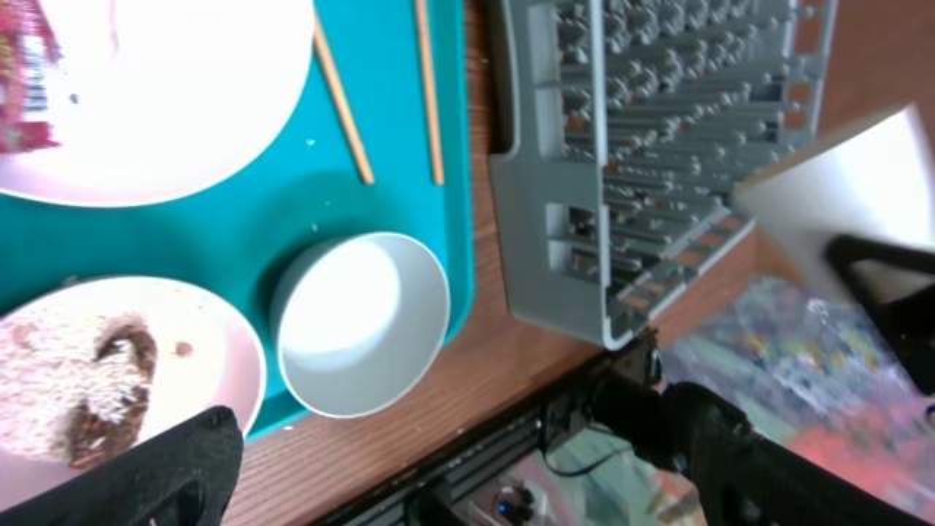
how far forward must the claw go to be level with the teal tray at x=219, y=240
Tell me briefly.
Still 17.2 cm.
If you want to line up with the teal tray, is it a left or a right move? Tell me briefly.
Left, no doubt.
